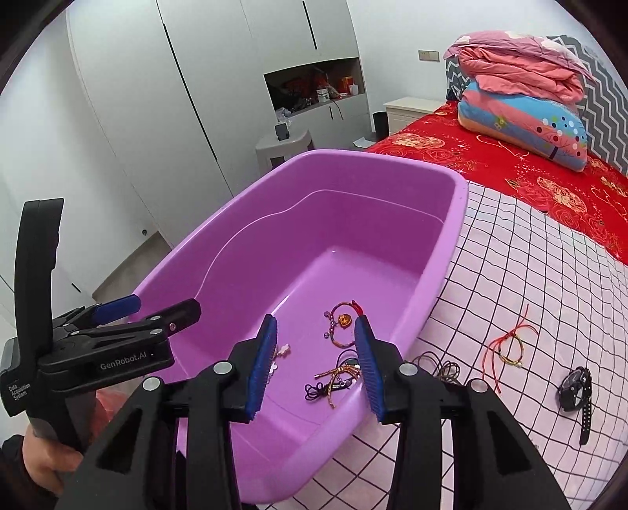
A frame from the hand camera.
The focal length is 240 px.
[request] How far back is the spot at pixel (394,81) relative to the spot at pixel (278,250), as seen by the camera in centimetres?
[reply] 117 centimeters
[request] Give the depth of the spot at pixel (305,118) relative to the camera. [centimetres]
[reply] 155 centimeters
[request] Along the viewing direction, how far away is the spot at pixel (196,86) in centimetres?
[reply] 94 centimeters
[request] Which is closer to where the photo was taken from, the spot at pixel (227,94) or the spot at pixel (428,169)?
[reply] the spot at pixel (428,169)
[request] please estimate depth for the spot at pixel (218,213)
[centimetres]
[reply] 27 centimeters
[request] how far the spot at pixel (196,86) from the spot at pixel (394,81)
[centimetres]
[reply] 159 centimeters
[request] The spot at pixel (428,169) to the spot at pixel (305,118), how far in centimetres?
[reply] 166 centimeters
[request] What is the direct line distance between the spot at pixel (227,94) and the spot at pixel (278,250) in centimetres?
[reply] 132 centimeters
